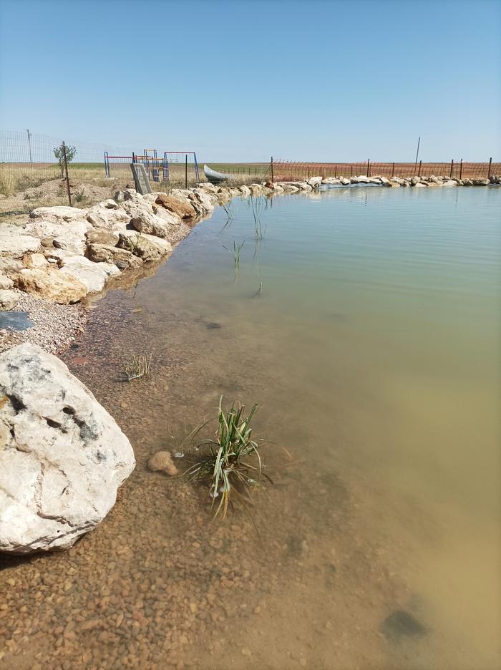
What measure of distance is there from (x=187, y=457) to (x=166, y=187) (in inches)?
741

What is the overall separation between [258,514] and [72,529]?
0.96 metres

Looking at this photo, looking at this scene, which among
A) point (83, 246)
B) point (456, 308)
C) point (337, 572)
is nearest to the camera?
point (337, 572)

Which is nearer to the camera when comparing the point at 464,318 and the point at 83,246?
the point at 464,318

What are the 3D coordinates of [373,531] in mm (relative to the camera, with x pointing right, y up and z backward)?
(646, -1028, -2326)

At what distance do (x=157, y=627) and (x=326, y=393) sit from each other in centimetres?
218

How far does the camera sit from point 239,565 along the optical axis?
7.06 ft

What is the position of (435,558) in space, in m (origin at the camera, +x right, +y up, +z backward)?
(0.90, -1.09, -2.16)

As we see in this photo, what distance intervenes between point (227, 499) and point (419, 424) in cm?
154

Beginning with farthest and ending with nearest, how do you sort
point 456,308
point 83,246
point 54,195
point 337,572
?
point 54,195
point 83,246
point 456,308
point 337,572

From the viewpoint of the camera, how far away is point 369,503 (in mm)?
2506

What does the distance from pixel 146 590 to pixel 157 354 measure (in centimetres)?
259

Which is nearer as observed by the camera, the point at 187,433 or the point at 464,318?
the point at 187,433

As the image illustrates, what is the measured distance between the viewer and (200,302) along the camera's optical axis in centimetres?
606

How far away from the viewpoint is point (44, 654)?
174cm

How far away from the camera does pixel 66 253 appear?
285 inches

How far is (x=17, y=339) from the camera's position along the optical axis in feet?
14.6

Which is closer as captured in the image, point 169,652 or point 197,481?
point 169,652

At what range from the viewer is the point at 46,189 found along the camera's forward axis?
15836 mm

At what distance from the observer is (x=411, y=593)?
2004 millimetres

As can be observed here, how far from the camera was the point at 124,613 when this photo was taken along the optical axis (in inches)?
75.4

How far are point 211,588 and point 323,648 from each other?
542 mm

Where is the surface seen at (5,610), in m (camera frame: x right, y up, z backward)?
(-1.04, -1.17, -1.89)
